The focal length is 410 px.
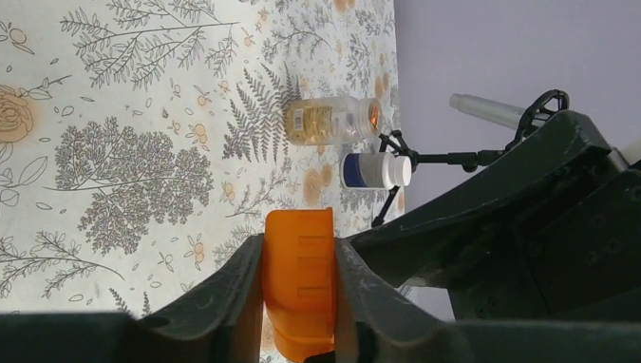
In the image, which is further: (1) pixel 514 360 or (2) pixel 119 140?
(2) pixel 119 140

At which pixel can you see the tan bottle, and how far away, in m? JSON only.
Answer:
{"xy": [330, 120], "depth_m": 0.419}

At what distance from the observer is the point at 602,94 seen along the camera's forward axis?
0.692 metres

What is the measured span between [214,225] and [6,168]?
0.164 metres

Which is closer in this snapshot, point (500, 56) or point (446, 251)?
point (446, 251)

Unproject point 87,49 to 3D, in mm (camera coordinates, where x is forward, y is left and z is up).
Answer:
(245, 143, 80)

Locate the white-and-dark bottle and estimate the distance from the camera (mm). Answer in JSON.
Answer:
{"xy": [375, 170], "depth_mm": 541}

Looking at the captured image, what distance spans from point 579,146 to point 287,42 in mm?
358

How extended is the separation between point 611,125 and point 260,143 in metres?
0.620

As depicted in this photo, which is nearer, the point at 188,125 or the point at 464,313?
the point at 464,313

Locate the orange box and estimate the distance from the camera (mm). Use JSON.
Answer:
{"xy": [300, 290], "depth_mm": 124}

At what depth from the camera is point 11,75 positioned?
0.681 ft

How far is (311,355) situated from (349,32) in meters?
0.528

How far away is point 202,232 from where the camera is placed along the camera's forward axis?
33.3 centimetres

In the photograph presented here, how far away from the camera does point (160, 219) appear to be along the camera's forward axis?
11.59 inches

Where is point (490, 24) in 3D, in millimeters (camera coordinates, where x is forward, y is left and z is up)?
(738, -299, 277)

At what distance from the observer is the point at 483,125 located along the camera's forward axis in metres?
0.782

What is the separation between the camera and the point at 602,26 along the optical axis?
2.201 ft

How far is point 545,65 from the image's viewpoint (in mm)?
716

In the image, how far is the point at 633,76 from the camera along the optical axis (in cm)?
67.0
